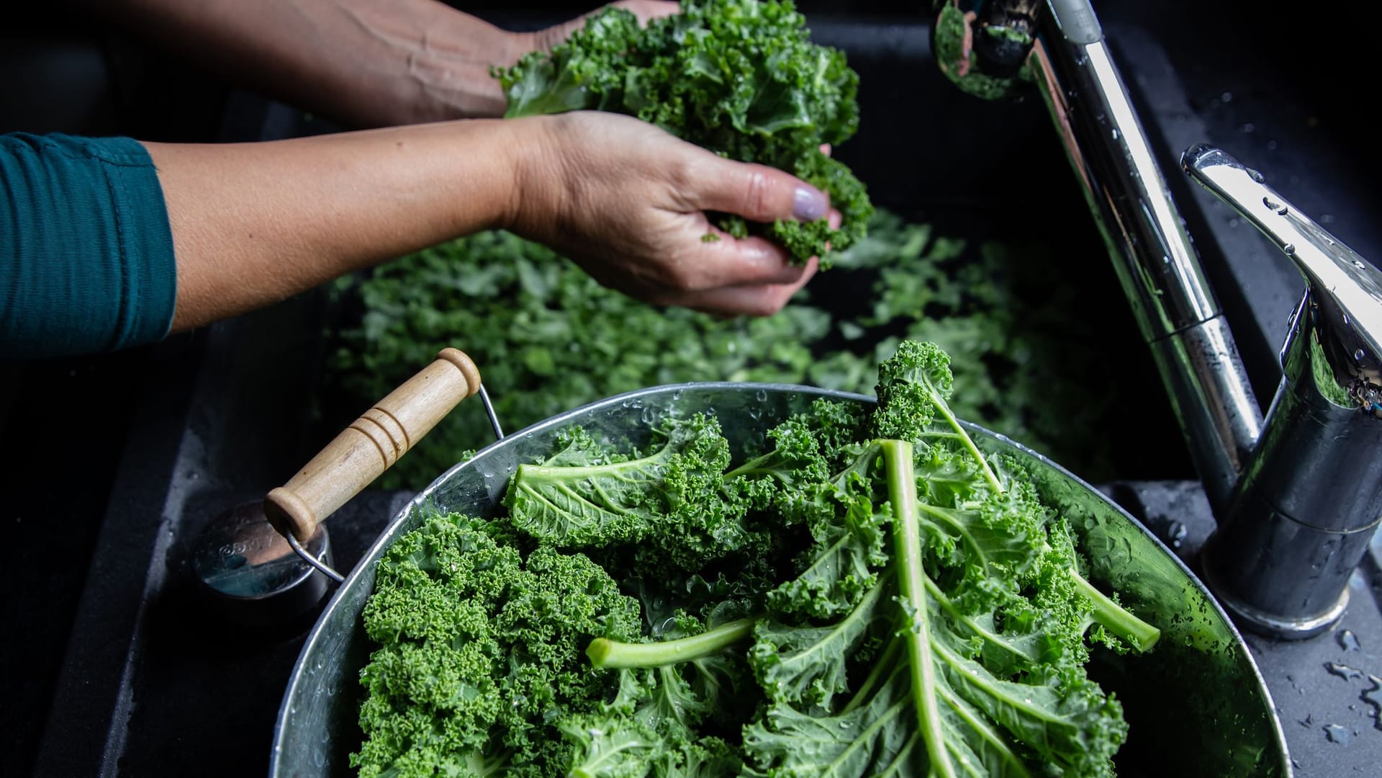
**Question:** How far from the camera would you say the metal colander is?
**Answer:** 50.5 centimeters

**Question:** Tell me the distance between the kale stem seen at column 668, row 648 and the curly kale leaf seen at column 481, row 653.
**Answer:** 6.9 centimeters

**Question:** The spot at pixel column 725, row 566 and the metal colander seen at column 1154, row 689: distance?
**Answer:** 17.3 centimeters

**Question:** Please tell me the depth of the kale stem seen at column 668, row 648 as seen from the camera.
**Answer:** 47.1 centimeters

**Question:** If I'm looking through this camera, how far away is the curly kale leaf seen at column 481, row 653?
**Answer:** 47.7 centimeters

